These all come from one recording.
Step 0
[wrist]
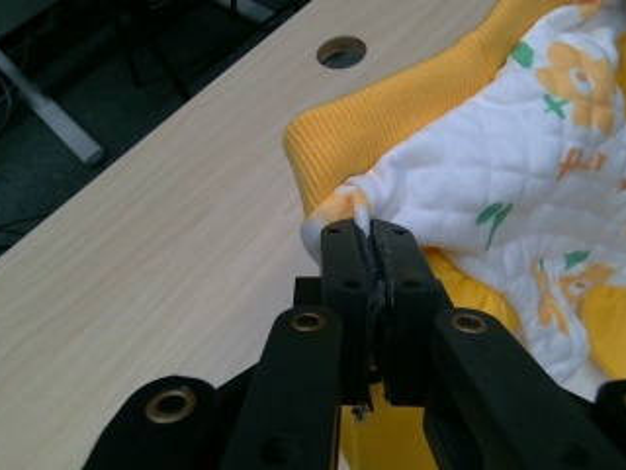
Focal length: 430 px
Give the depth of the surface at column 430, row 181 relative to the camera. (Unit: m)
around 0.108 m
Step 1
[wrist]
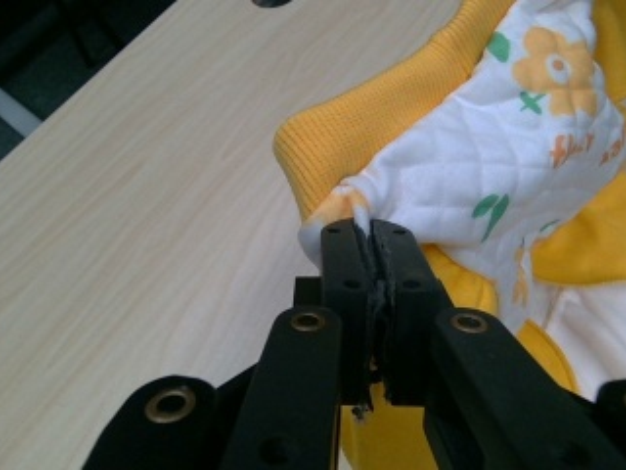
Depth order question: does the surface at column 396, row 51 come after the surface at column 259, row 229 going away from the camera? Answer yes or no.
yes
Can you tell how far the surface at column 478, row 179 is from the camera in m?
around 0.100 m
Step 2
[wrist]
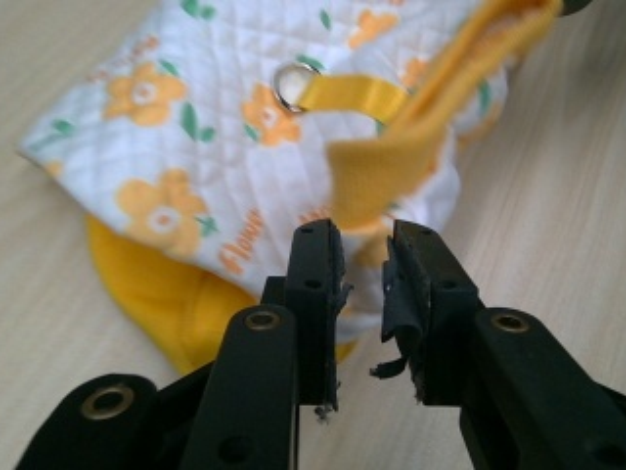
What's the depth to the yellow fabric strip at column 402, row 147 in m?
around 0.130 m
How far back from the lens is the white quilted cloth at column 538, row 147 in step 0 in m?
around 0.102 m
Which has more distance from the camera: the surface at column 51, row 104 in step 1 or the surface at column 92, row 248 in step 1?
the surface at column 51, row 104 in step 1
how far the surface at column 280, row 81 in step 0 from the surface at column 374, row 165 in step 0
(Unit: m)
around 0.327 m
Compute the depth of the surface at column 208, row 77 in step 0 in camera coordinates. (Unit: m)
around 1.459 m
